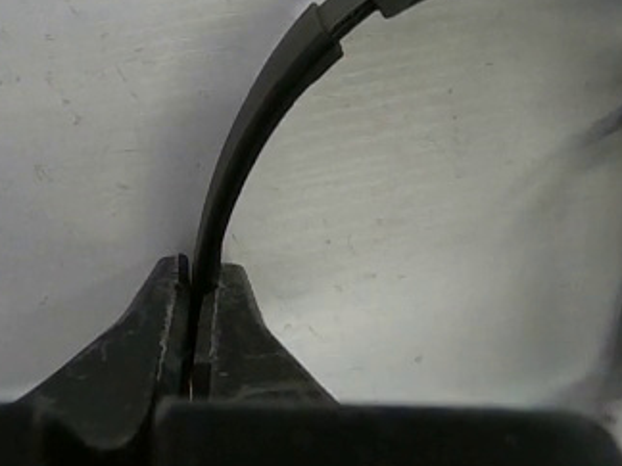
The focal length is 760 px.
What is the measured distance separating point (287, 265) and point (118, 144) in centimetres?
4.5

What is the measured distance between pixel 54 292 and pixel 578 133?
0.382 feet

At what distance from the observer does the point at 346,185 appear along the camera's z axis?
157 millimetres

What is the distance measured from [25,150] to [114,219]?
0.071 feet

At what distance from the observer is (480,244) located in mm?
174

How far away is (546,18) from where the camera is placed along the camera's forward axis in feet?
0.51

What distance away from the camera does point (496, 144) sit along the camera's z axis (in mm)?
164

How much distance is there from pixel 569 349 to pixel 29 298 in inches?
5.18

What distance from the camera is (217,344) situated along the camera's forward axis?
10.0cm

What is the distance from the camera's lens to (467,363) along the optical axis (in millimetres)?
189

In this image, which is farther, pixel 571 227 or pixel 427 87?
pixel 571 227

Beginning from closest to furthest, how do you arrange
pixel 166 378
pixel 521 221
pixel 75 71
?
pixel 166 378, pixel 75 71, pixel 521 221

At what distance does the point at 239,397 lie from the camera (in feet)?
0.27

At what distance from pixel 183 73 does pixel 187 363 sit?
0.06m

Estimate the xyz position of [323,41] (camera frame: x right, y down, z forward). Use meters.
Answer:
(0.002, -0.030, 0.116)

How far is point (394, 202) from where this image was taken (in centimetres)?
16.2

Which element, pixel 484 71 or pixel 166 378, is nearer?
pixel 166 378

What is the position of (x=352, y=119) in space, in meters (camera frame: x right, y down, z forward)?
(0.008, -0.023, 0.151)

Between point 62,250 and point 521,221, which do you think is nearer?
point 62,250

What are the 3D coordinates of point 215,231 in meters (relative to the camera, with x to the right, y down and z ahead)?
(-0.017, 0.000, 0.132)

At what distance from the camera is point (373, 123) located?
0.501ft

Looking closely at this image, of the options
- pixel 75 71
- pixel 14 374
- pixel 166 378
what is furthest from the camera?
pixel 14 374

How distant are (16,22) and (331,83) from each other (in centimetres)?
5.9
